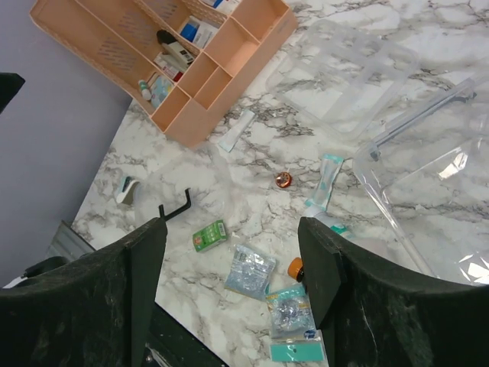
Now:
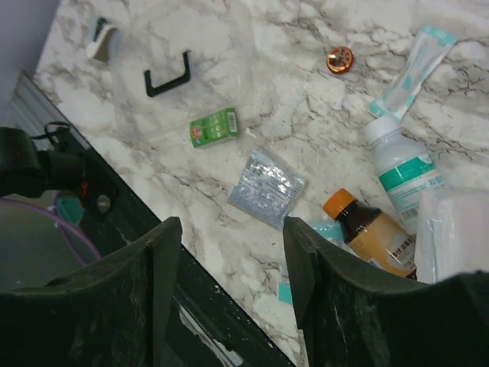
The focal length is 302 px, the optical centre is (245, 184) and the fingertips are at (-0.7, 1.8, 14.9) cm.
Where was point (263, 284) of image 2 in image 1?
[259, 351]
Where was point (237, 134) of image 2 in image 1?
[226, 237]
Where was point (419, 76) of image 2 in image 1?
[329, 181]
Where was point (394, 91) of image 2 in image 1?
[317, 191]
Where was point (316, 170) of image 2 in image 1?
[282, 251]
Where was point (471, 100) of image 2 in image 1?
[361, 189]
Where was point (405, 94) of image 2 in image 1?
[324, 192]
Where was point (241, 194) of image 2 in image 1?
[233, 278]
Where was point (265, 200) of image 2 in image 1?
[250, 279]
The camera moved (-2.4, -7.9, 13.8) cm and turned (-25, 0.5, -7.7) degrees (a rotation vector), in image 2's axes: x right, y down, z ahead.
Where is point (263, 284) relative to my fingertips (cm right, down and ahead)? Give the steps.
In image 1: (259, 351)
Lens distortion: small
Corrected for the turn = (259, 351) rotated by (25, -0.5, 7.7) degrees = (243, 205)
Parallax in y = 205 - 284 = -79 px
Pixels from centre = 205 - 184 = 21 px
Depth = (focal length * move down - pixels from centre * move ahead) / parallax = (302 * (-7.9) - 21 * 13.8) / (-79) = (-2385.8 - 289.8) / (-79) = -2675.6 / (-79) = 33.9 cm
Right of the camera = (x - centre x) * depth / focal length = (263 - 245) * 33.9 / 302 = 2.0 cm
Down from the camera = (y - centre y) * depth / focal length = (284 - 184) * 33.9 / 302 = 11.2 cm
Offset = (right, down, depth) - fingertips = (2.0, 11.2, 33.9) - (-0.7, 1.8, 14.9) = (2.7, 9.4, 19.0) cm
Would closing now pinch that exact spot? no
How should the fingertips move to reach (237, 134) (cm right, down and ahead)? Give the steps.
In image 1: (226, 237)
Lens distortion: small
Corrected for the turn = (226, 237) rotated by (25, -0.5, 7.7) degrees = (225, 100)
Parallax in y = 100 - 134 = -34 px
Pixels from centre = 100 - 184 = -84 px
Depth = (focal length * move down - pixels from centre * move ahead) / parallax = (302 * (-7.9) - (-84) * 13.8) / (-34) = (-2385.8 - (-1159.2)) / (-34) = -1226.6 / (-34) = 36.1 cm
Right of the camera = (x - centre x) * depth / focal length = (237 - 245) * 36.1 / 302 = -1.0 cm
Down from the camera = (y - centre y) * depth / focal length = (134 - 184) * 36.1 / 302 = -6.0 cm
Offset = (right, down, depth) - fingertips = (-1.0, -6.0, 36.1) - (-0.7, 1.8, 14.9) = (-0.3, -7.8, 21.2) cm
Would closing now pinch that exact spot? no
